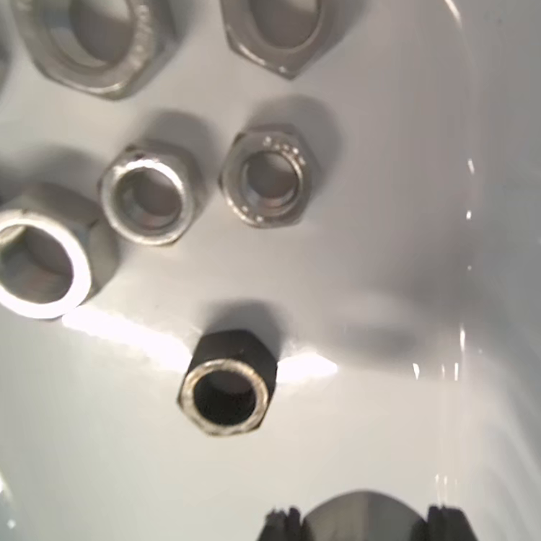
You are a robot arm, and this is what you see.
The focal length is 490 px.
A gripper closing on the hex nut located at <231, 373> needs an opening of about 19 millimeters.
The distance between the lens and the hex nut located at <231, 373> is 114 millimeters.
